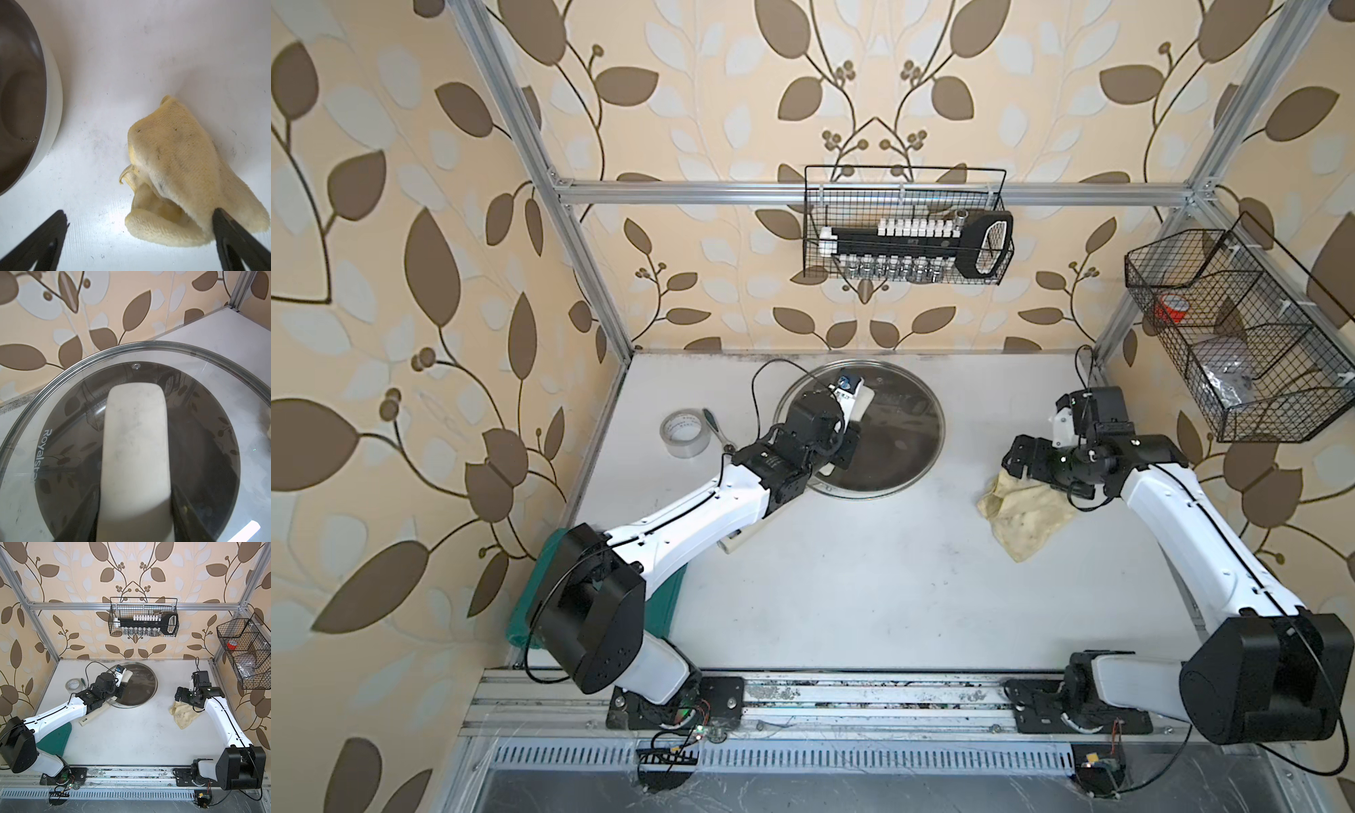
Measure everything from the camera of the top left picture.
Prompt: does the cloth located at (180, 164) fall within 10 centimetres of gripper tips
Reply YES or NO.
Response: YES

